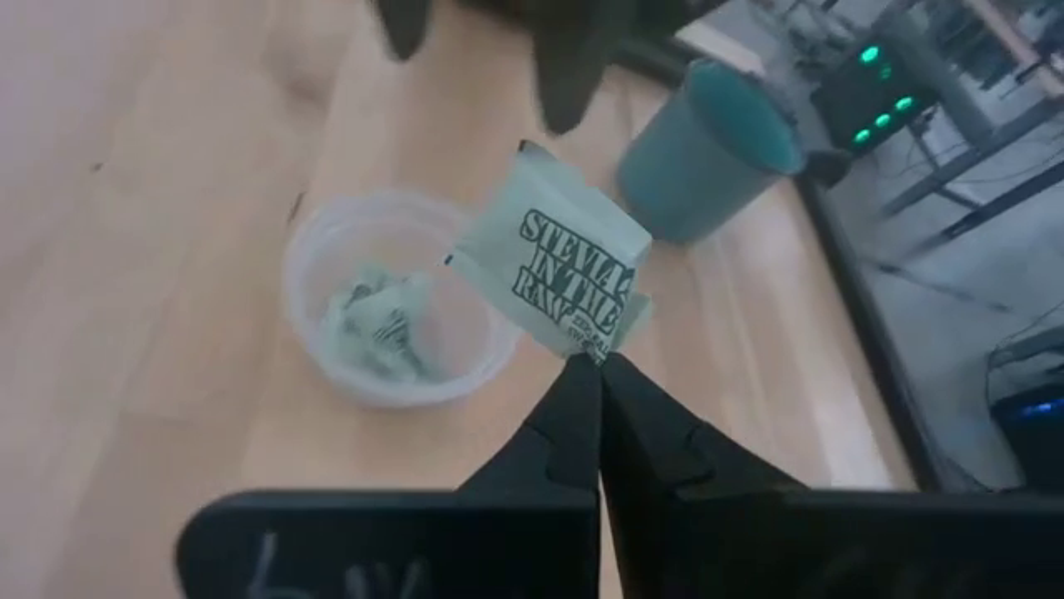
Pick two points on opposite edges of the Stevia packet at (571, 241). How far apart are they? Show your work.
Real span ≈ 3.2 cm
Opposite edges: (515, 321), (604, 196)
Span in the image = √((604 − 515)² + (321 − 196)²) = 153 px
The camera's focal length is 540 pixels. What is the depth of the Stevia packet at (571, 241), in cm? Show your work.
Depth = focal length × real span / span in the image = 540 × 3.2 / 153 = 11.3 cm
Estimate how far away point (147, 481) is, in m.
0.202
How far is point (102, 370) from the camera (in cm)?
21.2
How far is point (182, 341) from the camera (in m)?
0.230
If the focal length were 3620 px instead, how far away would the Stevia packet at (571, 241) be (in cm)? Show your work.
Depth = focal length × real span / span in the image = 3620 × 3.2 / 153 = 75.7 cm
